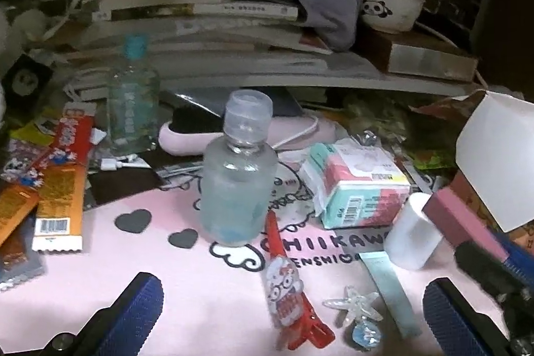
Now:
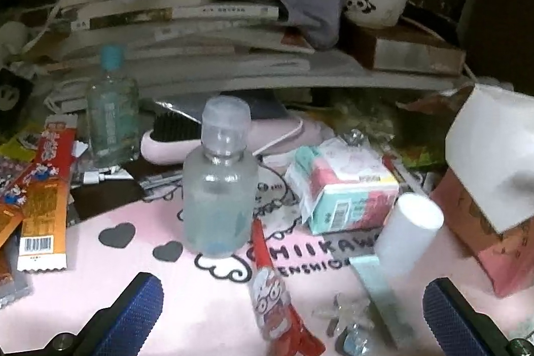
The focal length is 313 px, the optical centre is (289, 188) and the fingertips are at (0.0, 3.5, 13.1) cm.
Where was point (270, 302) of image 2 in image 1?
[282, 290]
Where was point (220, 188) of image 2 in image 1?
[239, 177]
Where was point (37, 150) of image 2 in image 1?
[55, 136]
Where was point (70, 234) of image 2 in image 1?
[86, 217]
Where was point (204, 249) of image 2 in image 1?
[219, 237]
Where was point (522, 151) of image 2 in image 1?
[529, 157]
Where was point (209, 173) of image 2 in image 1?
[230, 162]
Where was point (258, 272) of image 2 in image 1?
[272, 261]
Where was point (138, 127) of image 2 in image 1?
[157, 118]
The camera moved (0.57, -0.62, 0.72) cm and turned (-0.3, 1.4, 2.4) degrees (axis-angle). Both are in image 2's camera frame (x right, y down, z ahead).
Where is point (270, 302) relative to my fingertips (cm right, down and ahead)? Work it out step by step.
Same point in image 1: (282, 290)
Lens distortion: too large to triangulate
Depth by eye ≈ 17.7 cm
Right of the camera ≈ -1.1 cm
Down from the camera ≈ 6.7 cm
From the fingertips = (right, down, depth) - fingertips = (-1.1, 6.7, 17.7) - (0.0, 3.5, 13.1) = (-1.1, 3.2, 4.6) cm
Would closing now pinch that exact spot? no
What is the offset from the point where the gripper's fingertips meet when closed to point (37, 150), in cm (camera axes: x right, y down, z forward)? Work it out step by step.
Same point in image 1: (55, 136)
Lens distortion: too large to triangulate
Depth by eye ≈ 21.9 cm
Right of the camera ≈ -23.4 cm
Down from the camera ≈ -3.5 cm
From the fingertips = (right, down, depth) - fingertips = (-23.4, -3.5, 21.9) - (0.0, 3.5, 13.1) = (-23.4, -7.0, 8.8) cm
Would closing now pinch that exact spot? no
